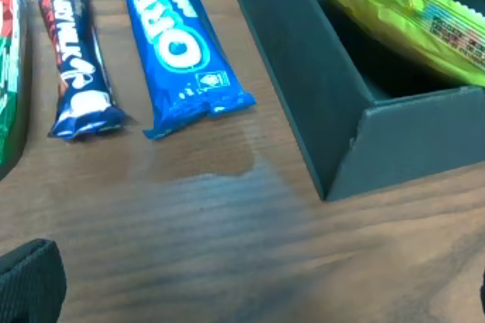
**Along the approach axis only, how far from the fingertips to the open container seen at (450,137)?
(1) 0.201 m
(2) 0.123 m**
2

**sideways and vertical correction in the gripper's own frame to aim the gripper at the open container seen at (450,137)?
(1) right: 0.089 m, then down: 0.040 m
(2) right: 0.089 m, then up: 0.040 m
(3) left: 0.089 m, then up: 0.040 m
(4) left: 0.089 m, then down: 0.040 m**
1

